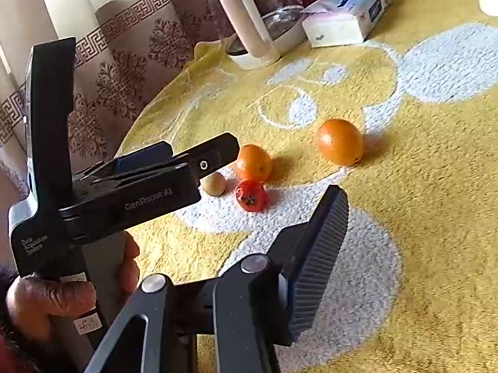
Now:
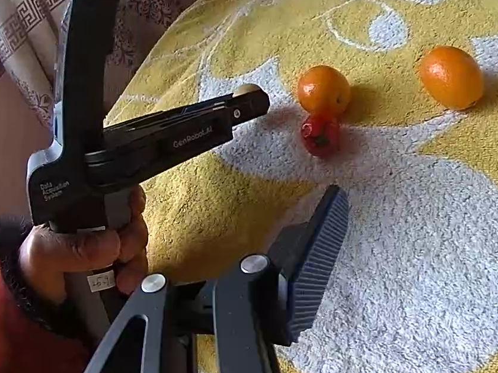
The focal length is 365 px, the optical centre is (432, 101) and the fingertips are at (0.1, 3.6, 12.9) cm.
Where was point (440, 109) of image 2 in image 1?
[335, 167]
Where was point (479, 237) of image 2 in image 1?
[358, 255]
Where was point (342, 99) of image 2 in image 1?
[265, 168]
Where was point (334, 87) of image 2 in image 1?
[258, 160]
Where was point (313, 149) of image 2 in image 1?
[246, 207]
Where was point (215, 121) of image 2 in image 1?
[173, 183]
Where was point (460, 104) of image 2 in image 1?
[348, 161]
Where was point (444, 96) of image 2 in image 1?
[333, 157]
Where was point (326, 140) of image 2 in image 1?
[254, 200]
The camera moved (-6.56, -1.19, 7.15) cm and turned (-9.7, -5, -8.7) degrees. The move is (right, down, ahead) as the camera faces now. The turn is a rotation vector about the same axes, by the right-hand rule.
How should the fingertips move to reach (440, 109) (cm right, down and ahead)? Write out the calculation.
Same point in image 1: (335, 167)
Lens distortion: small
With the camera's turn undone = (335, 167) rotated by (9.7, 5, 8.7) degrees = (365, 92)
Parallax in x = 365 - 440 = -75 px
Pixels from centre = 365 - 432 = -67 px
Depth = (focal length · move right - pixels from centre · move ahead) / parallax = (365 · (-6.56) - (-67) · 7.15) / (-75) = (-2394.4 - (-479.05)) / (-75) = -1915.35 / (-75) = 25.5 cm
Right of the camera = (x - centre x) · depth / focal length = (440 - 432) · 25.5 / 365 = 0.6 cm
Down from the camera = (y - centre y) · depth / focal length = (109 - 101) · 25.5 / 365 = 0.6 cm
From the fingertips = (right, down, depth) - fingertips = (0.6, 0.6, 25.5) - (0.1, 3.6, 12.9) = (0.5, -3.0, 12.6) cm
Would closing now pinch that exact spot? no
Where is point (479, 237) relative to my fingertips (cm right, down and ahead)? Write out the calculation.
Same point in image 1: (358, 255)
Lens distortion: too large to triangulate
Depth ≈ 17.5 cm
Right of the camera ≈ 2.4 cm
Down from the camera ≈ 6.9 cm
From the fingertips = (right, down, depth) - fingertips = (2.4, 6.9, 17.5) - (0.1, 3.6, 12.9) = (2.3, 3.3, 4.6) cm
Would closing now pinch that exact spot? no
